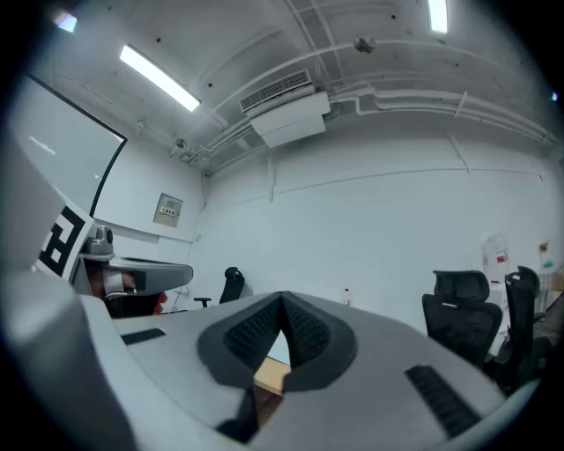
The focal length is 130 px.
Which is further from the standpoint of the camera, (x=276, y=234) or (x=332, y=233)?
(x=276, y=234)

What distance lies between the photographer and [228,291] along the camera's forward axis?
5.086 feet

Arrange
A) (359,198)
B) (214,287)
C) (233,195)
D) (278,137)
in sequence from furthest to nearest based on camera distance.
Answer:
1. (233,195)
2. (214,287)
3. (278,137)
4. (359,198)

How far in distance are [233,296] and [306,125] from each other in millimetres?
2315

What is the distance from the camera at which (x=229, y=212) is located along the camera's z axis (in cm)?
212.7

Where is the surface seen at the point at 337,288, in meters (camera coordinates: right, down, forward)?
(0.513, 0.607, 1.161)

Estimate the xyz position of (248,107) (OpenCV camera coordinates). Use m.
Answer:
(-0.423, -1.440, 1.263)

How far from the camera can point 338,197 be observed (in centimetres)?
138.7

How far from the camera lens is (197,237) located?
234.5 cm

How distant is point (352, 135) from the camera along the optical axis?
1514 millimetres

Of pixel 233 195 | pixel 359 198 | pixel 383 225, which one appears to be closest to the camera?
pixel 383 225

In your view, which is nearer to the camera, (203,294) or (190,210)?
(203,294)

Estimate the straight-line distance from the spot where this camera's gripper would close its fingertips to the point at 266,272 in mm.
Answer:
1532

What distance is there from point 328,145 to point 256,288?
2.132 m

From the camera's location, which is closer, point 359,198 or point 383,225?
point 383,225

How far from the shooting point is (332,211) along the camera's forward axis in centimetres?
137.9

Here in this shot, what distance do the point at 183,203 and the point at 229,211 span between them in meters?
1.057

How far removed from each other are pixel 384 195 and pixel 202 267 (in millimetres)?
2891

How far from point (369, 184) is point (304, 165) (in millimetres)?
892

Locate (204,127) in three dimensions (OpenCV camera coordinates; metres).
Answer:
(-1.294, -1.615, 1.689)

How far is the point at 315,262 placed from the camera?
132.1cm

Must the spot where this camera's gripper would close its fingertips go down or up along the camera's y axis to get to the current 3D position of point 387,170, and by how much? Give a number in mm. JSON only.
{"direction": "up", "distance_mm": 671}

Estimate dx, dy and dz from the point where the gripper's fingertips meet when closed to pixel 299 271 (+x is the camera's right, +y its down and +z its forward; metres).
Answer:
(0.171, 0.440, 1.262)

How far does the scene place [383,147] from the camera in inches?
50.10

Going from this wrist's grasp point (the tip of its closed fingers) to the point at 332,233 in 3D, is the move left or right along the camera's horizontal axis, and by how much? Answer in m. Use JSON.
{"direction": "right", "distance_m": 0.510}

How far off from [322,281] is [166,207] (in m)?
2.736

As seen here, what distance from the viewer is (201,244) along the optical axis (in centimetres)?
228.7
